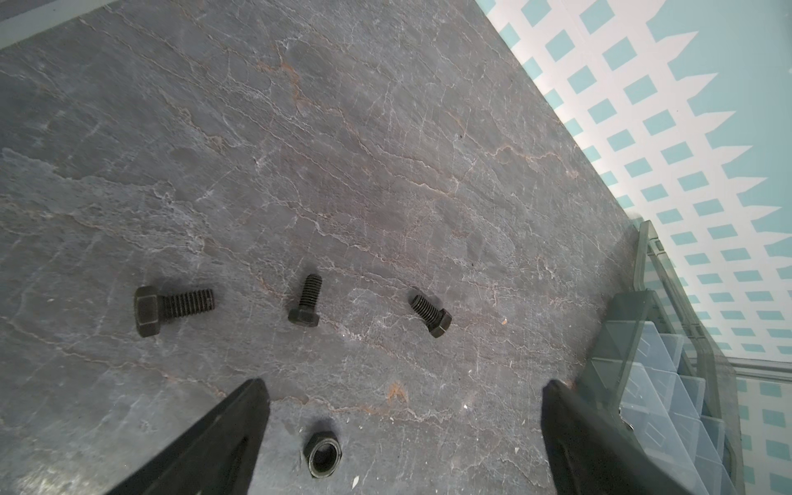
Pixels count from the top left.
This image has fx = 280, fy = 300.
<question>If paper is unrolled rightward across the image from beyond both, which of the hex-head screw at (158, 308) or the black nut at (323, 447) vanishes under it first?</question>
<answer>the hex-head screw</answer>
<question>If this photo were rotated 90 degrees clockwise, would the hex-head screw at (158, 308) end up above or below the black nut at (323, 447)?</question>
<answer>above</answer>
<question>A curtain is raised over the photo from its bottom edge. Which of the hex-head screw at (158, 308) or the black nut at (323, 447) gets covered first?</question>
<answer>the black nut</answer>
<question>Rejecting the object shown lower in the frame, which of the black nut at (323, 447) or the hex-head screw at (158, 308) would be chosen?</question>
<answer>the hex-head screw</answer>
